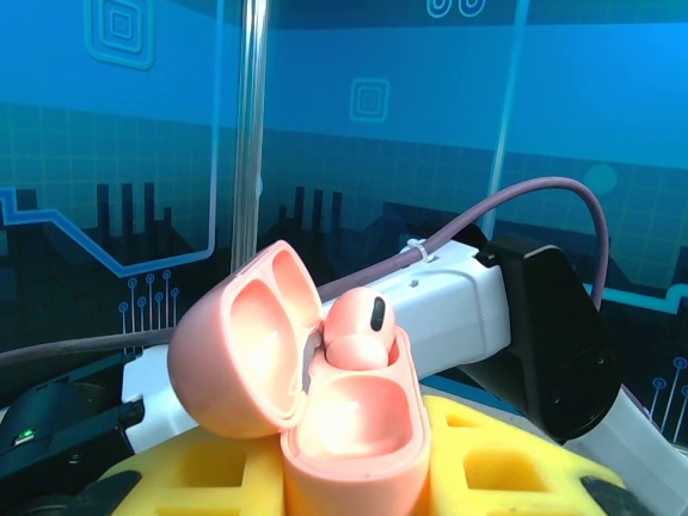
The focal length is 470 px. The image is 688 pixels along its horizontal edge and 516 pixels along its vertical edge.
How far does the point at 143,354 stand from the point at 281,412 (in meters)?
0.187

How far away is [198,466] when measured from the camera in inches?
2.69

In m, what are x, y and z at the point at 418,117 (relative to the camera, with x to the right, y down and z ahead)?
(0.129, -0.243, 0.800)

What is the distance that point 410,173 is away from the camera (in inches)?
32.43

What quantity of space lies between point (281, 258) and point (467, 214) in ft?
0.615

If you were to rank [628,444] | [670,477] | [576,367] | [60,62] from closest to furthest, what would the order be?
[576,367]
[628,444]
[670,477]
[60,62]

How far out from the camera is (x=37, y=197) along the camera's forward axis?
64.2 centimetres

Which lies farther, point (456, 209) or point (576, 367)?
point (456, 209)

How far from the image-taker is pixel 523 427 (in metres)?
0.699

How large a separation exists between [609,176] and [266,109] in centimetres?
63.7

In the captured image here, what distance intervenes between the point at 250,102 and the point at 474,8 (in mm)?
455

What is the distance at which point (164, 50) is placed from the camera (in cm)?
77.0

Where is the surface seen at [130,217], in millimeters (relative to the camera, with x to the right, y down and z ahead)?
(-355, -67, 777)

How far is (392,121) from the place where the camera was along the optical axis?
2.699ft

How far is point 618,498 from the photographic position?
0.056m

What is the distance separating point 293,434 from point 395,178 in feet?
2.618

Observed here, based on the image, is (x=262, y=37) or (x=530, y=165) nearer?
(x=530, y=165)

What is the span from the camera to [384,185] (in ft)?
2.793

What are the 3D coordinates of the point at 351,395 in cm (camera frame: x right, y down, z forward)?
(0.1, 2.2, 7.4)

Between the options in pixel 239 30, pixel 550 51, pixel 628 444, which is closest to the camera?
pixel 628 444

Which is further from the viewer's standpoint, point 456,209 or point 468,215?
point 456,209

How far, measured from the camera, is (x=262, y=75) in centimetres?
93.0

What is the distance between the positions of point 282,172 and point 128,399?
2.615ft
